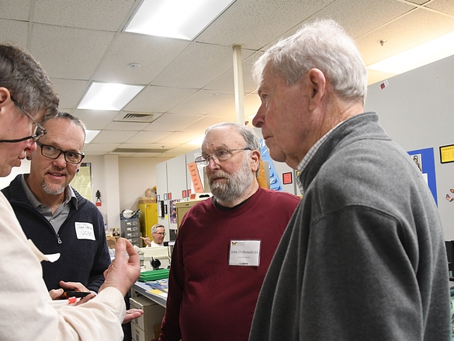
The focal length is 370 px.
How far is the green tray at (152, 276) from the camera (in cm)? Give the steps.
Endpoints: (138, 278), (169, 273)
Physical span ≈ 26.9 cm
Span in the image = √((169 − 138)² + (278 − 273)²) = 31 px
Distance = focal length × physical span ÷ span in the image = 370 × 26.9 ÷ 31 = 321.1 cm
